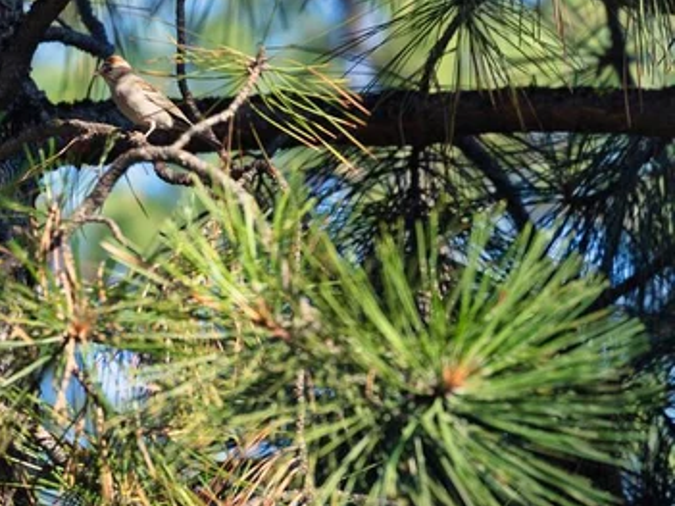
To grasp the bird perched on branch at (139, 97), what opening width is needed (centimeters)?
5.9 cm

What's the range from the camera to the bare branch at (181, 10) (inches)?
125.6 in

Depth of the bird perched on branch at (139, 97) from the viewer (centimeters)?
350.9 cm

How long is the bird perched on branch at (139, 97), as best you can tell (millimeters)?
144 mm

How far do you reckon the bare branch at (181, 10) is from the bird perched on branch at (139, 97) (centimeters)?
34.1 cm

